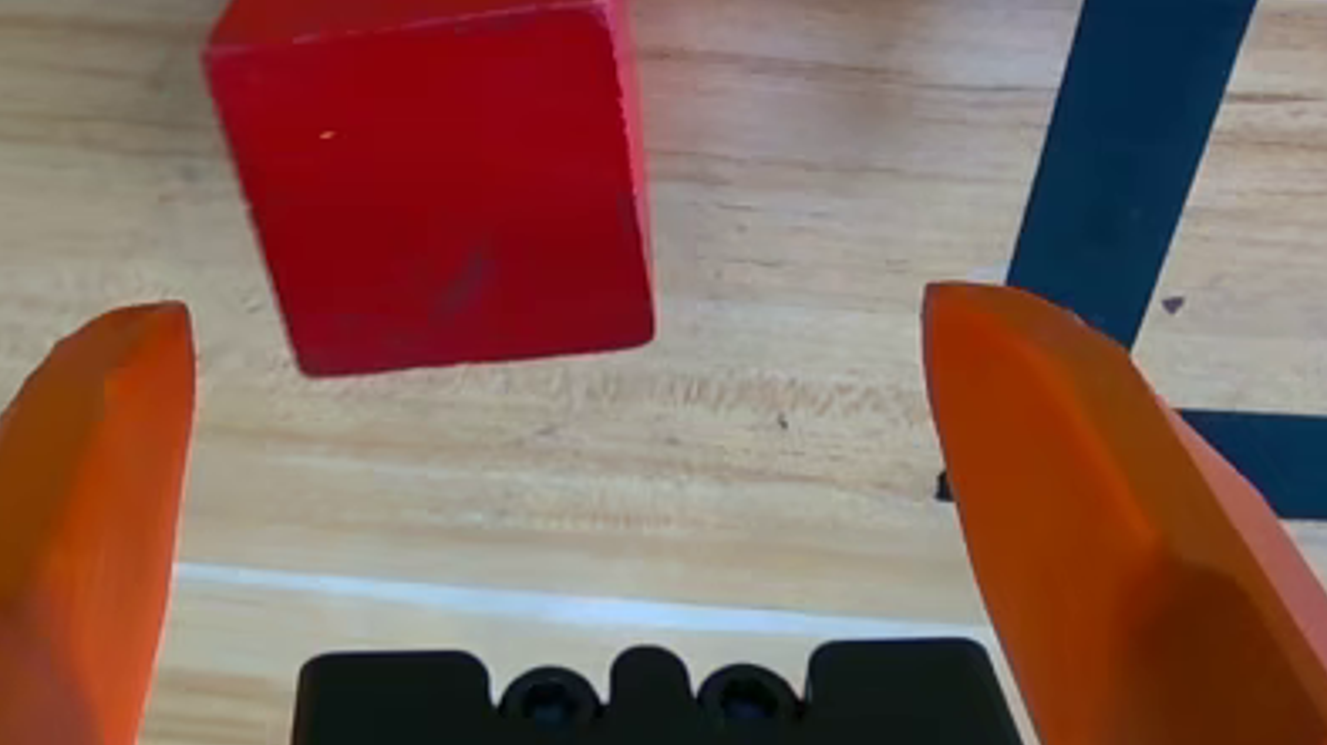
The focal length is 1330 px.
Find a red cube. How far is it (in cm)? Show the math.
Location: (419, 58)
Endpoints: (238, 159), (636, 107)
Size in pixels = √((636 − 238)² + (159 − 107)²) = 401 px
True size ≈ 3.9 cm
Depth = focal length × true size / size in pixels = 1330 × 3.9 / 401 = 12.9 cm
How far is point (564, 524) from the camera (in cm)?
21.0
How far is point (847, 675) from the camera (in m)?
0.08
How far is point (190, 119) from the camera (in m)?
0.18
